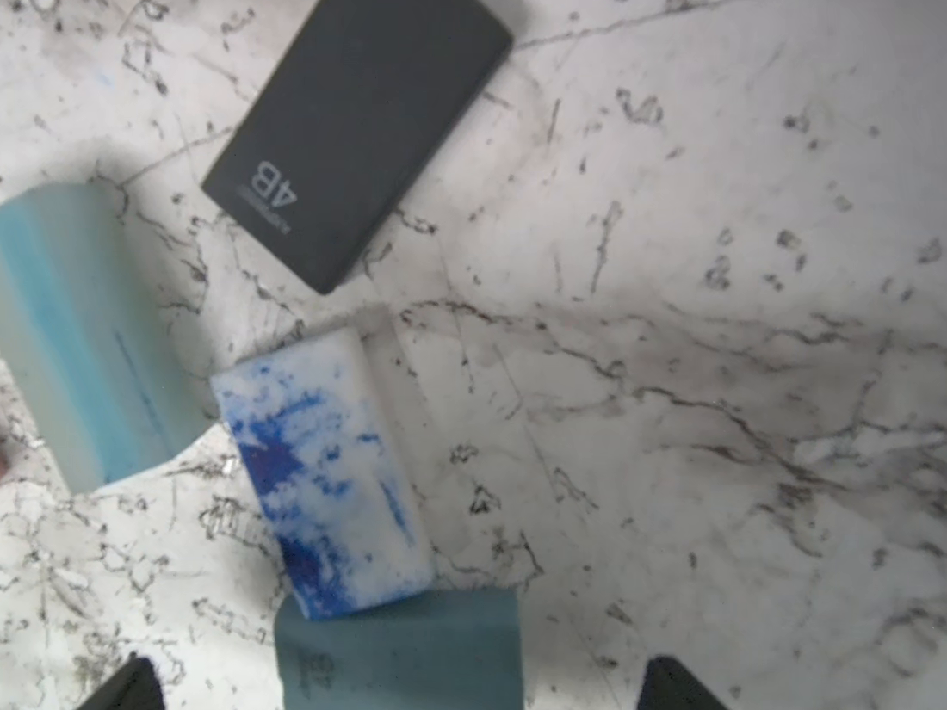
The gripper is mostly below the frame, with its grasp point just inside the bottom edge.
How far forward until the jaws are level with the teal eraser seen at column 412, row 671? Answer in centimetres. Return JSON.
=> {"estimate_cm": 0.8}
